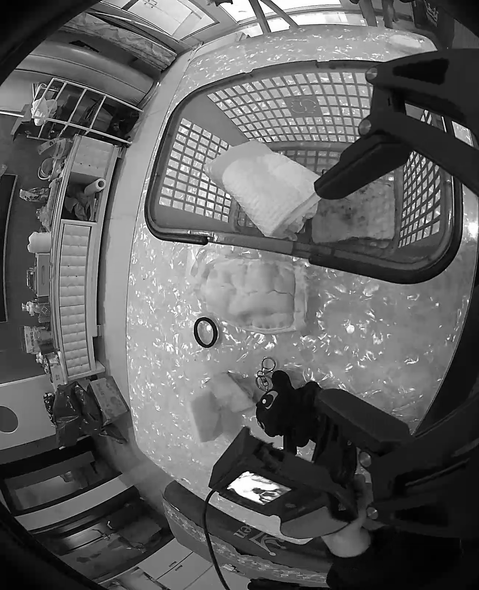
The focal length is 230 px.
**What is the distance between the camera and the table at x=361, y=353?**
0.239 meters

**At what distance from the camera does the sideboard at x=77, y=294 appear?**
1.205 meters

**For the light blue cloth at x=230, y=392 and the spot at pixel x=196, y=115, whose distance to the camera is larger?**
The light blue cloth at x=230, y=392

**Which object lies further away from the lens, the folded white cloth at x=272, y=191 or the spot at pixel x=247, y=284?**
The spot at pixel x=247, y=284

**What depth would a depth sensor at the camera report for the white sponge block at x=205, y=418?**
0.315 meters

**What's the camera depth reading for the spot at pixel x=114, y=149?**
1.142 meters

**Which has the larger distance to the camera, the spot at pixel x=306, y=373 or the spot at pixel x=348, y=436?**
The spot at pixel x=306, y=373

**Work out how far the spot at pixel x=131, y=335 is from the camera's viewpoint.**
0.460 meters

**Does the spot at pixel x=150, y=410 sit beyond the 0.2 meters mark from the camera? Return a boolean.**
True

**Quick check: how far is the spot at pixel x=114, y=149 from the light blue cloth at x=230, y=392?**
1.712 meters

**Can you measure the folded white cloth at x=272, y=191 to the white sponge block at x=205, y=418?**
0.334 meters

